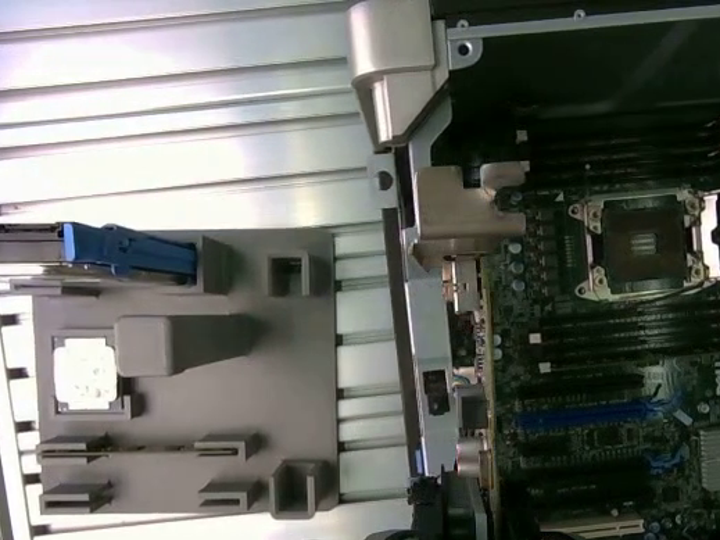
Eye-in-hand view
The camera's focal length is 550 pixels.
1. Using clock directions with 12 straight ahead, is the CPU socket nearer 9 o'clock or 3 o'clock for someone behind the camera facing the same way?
3 o'clock
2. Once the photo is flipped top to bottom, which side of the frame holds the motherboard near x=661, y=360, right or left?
right
